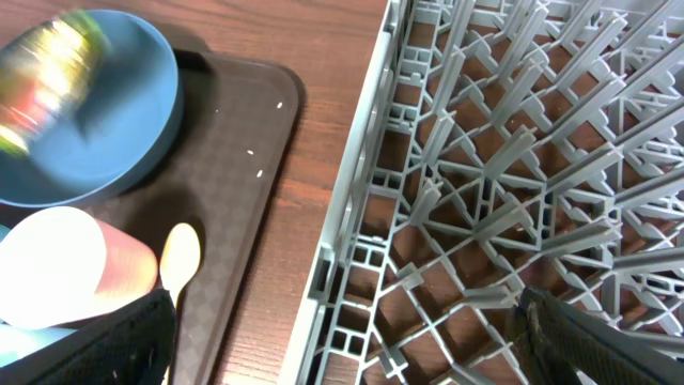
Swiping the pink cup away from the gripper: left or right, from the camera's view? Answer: left
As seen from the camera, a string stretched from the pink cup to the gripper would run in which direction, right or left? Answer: right
